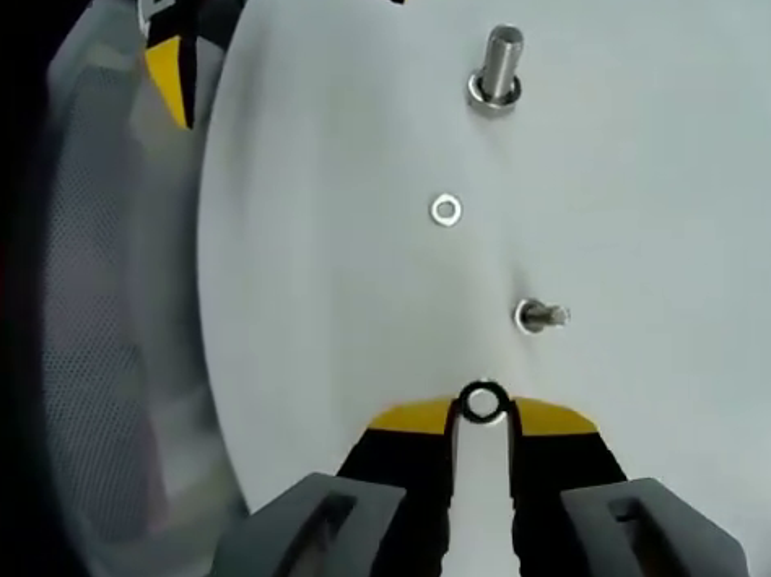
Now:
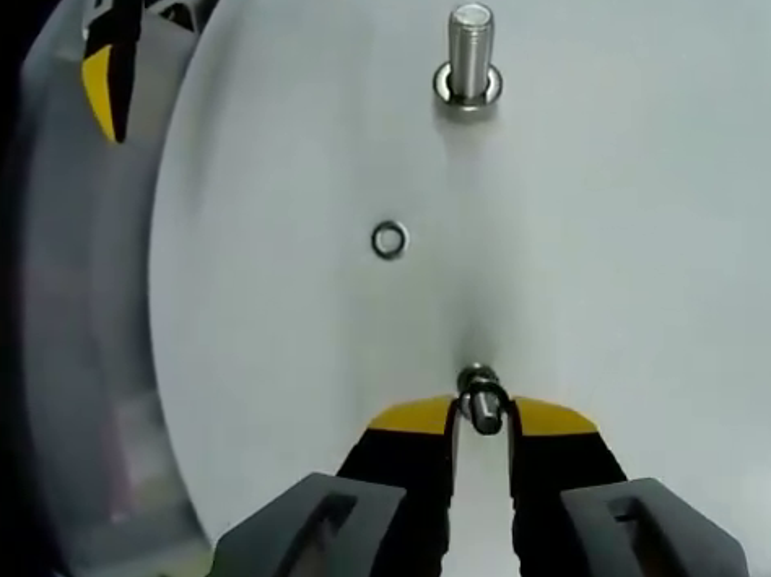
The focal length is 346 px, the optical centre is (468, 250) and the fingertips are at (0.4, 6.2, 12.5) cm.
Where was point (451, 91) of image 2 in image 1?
[482, 92]
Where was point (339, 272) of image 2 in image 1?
[386, 259]
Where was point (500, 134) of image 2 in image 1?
[519, 131]
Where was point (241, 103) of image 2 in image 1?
[286, 103]
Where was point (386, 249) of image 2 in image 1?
[443, 220]
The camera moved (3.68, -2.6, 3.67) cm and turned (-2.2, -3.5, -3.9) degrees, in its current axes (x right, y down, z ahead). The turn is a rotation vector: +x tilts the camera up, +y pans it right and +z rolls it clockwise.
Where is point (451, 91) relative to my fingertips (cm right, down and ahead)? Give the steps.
In image 1: (482, 92)
Lens distortion: small
Without the rotation = (482, 92) rotated by (2.2, 3.5, 3.9) degrees = (515, 77)
Shift in x = 515 - 451 = 64 px
Pixels from centre = 515 - 468 = 47 px
Depth = (focal length * move right - pixels from centre * move ahead) / shift = (346 * 3.68 - 47 * 3.67) / 64 = (1273.28 - 172.49) / 64 = 1100.79 / 64 = 17.2 cm
Right of the camera ≈ -0.9 cm
Down from the camera ≈ -8.5 cm
Offset = (right, down, depth) - fingertips = (-0.9, -8.5, 17.2) - (0.4, 6.2, 12.5) = (-1.3, -14.7, 4.7) cm
Between the fingers? no
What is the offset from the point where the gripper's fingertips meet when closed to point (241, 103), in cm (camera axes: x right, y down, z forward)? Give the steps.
In image 1: (286, 103)
Lens distortion: too large to triangulate
Depth by eye ≈ 17.9 cm
Right of the camera ≈ -15.2 cm
Down from the camera ≈ -9.8 cm
Offset = (right, down, depth) - fingertips = (-15.2, -9.8, 17.9) - (0.4, 6.2, 12.5) = (-15.6, -16.0, 5.4) cm
Between the fingers? no
